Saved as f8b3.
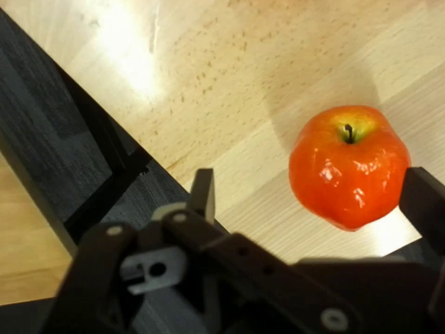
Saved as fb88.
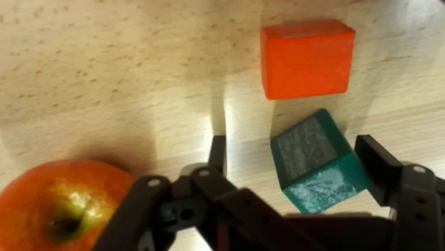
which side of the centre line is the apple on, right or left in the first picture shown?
right
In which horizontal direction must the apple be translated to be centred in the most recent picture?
right
